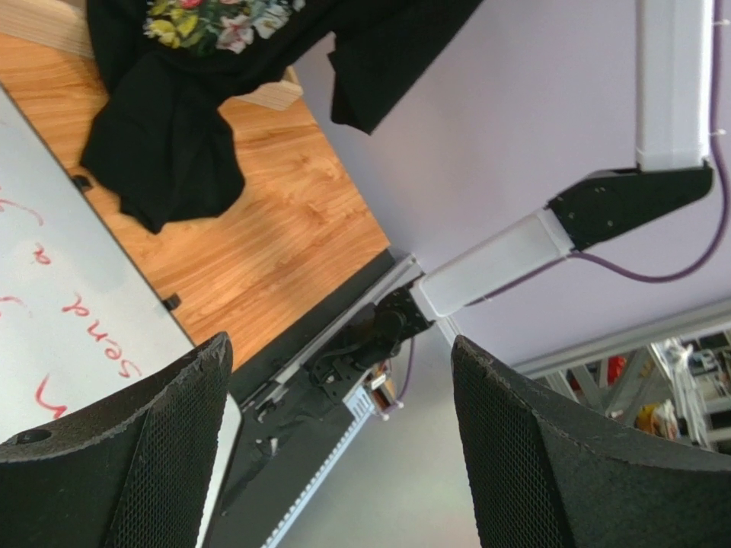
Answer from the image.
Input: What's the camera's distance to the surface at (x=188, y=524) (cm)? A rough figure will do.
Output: 10 cm.
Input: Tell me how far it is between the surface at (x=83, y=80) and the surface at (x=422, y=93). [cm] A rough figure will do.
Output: 53 cm.
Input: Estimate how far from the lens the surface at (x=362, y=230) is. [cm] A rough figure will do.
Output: 89 cm.
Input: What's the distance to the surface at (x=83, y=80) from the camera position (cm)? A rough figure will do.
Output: 55 cm.
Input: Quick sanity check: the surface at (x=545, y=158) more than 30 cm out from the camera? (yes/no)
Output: Yes.
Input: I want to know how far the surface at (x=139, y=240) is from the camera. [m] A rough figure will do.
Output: 0.52 m.
